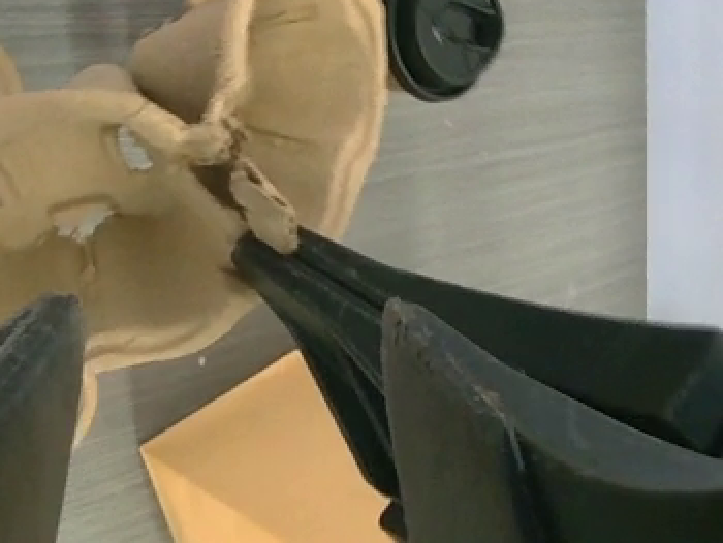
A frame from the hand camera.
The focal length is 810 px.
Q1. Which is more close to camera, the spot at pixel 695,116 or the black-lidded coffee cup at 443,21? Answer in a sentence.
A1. In the depth comparison of the spot at pixel 695,116 and the black-lidded coffee cup at 443,21, the closer one is the black-lidded coffee cup at 443,21.

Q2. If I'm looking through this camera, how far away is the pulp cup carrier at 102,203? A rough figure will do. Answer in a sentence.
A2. The camera sees the pulp cup carrier at 102,203 at a depth of 9 in.

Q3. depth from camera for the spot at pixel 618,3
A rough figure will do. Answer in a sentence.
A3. From the viewpoint of this photo, the spot at pixel 618,3 is 30 in away.

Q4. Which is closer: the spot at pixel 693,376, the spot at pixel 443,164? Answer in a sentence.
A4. Of the spot at pixel 443,164 and the spot at pixel 693,376, the one nearer the lens is the spot at pixel 693,376.

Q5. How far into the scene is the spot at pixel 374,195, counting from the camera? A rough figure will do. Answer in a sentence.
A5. The camera is separated from the spot at pixel 374,195 by 23 in.

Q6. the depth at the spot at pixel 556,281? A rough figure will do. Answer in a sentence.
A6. Seen from the camera, the spot at pixel 556,281 lies at a depth of 30 in.

